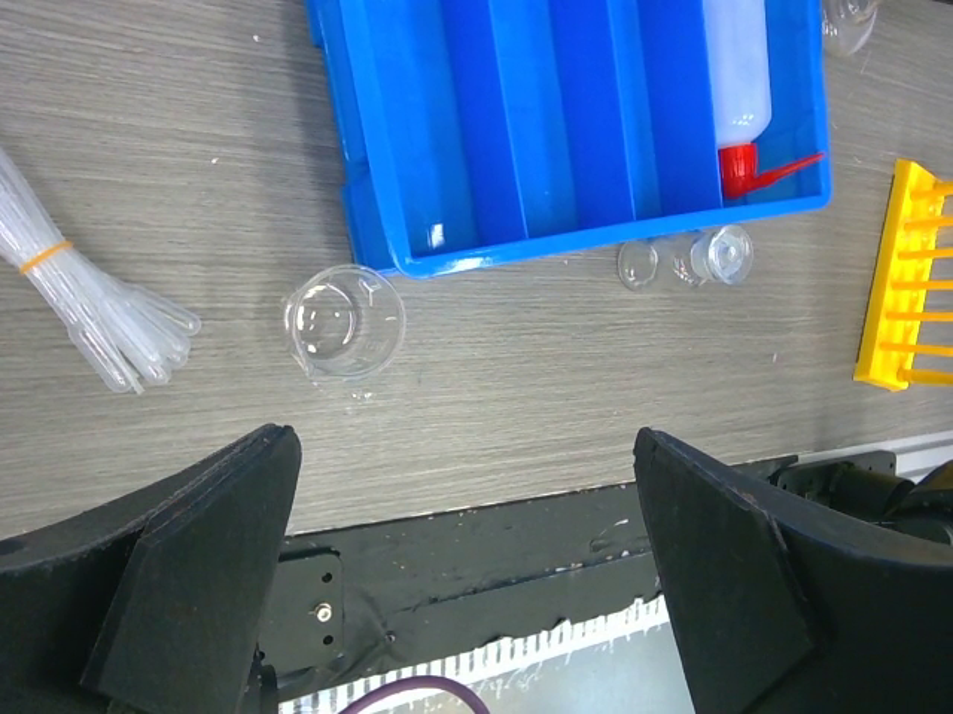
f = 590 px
Q: Gripper yanks the white squeeze bottle at (736, 26) sideways, camera view: which way does it go, left or right?
A: left
Q: Which side should I shove the red nozzle at (742, 179) from, right or left, so it slides out of the frame across the more distant side edge?
A: right
Q: Using screen coordinates where y increases downward, is the dy needed to move a cursor from the red nozzle at (742, 179) to the white squeeze bottle at (736, 26) negative or positive?
A: negative
Q: Moving the white squeeze bottle at (736, 26) which way, left or right, would make it less off-centre in the picture?
A: left
